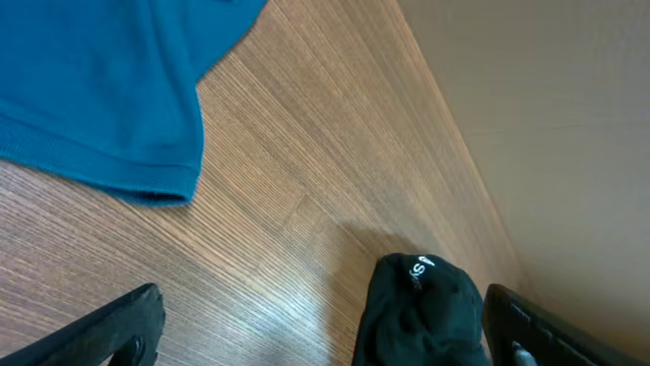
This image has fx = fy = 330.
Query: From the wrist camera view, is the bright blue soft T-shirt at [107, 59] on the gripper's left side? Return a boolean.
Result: true
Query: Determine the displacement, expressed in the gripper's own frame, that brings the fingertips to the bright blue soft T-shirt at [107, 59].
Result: left 12.1cm, then up 5.4cm, then forward 12.2cm
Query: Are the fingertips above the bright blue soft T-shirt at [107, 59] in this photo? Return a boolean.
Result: false
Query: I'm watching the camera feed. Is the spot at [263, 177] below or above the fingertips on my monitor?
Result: above
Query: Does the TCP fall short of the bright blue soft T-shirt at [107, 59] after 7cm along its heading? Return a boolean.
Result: true
